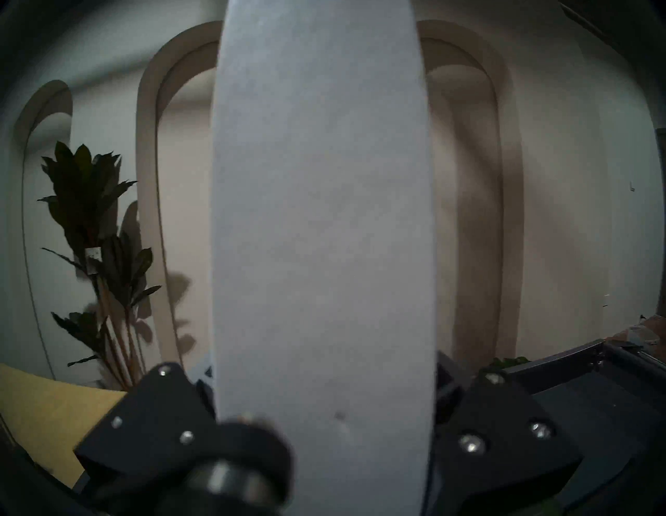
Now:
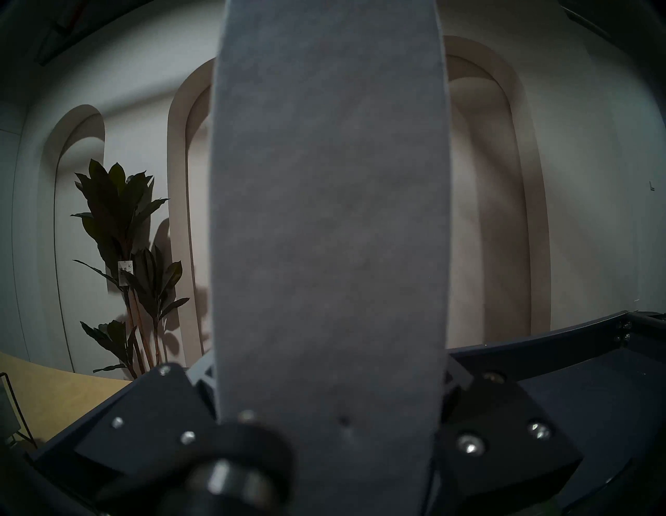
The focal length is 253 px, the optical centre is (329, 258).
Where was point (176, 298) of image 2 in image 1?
[147, 285]
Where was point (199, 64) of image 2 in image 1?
[175, 34]
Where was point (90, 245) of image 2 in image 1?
[57, 231]
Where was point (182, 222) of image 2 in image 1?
[151, 205]
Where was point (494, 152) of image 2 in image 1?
[477, 144]
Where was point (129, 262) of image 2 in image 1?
[97, 249]
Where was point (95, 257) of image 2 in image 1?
[62, 244]
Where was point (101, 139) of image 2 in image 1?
[69, 114]
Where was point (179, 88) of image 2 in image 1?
[151, 59]
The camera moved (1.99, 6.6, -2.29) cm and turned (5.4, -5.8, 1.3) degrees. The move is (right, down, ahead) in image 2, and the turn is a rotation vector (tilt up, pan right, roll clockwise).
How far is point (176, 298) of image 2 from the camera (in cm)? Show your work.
In image 1: (147, 285)
Lens distortion: too large to triangulate
Depth by eye ≈ 135.7 cm
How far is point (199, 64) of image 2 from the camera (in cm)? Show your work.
In image 1: (175, 34)
Lens distortion: too large to triangulate
Depth by eye ≈ 128.0 cm
